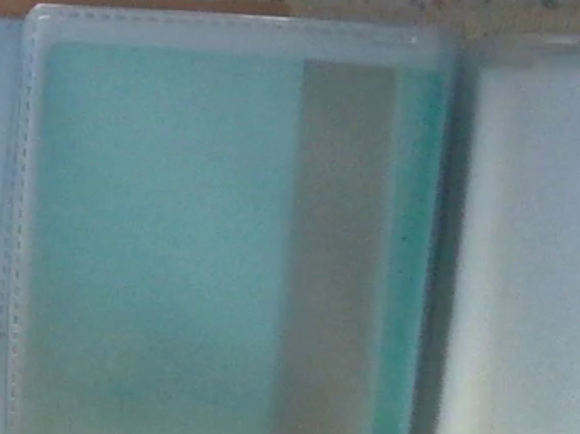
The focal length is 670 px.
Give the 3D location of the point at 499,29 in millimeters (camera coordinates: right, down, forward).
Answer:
(32, -29, 111)

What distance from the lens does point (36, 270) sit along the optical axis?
0.300 feet

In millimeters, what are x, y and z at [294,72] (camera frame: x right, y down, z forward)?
(0, -20, 93)

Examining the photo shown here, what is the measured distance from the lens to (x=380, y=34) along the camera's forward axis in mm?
94

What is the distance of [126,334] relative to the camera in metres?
0.092

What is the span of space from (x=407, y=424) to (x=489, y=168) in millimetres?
39

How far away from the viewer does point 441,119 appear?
9.7cm

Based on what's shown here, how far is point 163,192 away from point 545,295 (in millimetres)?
57

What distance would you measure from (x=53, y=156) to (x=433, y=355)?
0.062 metres

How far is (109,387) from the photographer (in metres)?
0.092

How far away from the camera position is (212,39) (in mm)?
92

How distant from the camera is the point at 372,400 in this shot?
95 mm

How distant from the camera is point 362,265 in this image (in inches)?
3.72

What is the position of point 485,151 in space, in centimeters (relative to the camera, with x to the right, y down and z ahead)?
(2.8, -0.9, 10.0)

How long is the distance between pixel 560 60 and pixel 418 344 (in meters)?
0.045

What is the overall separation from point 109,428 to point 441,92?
0.067 m

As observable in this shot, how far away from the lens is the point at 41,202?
92mm
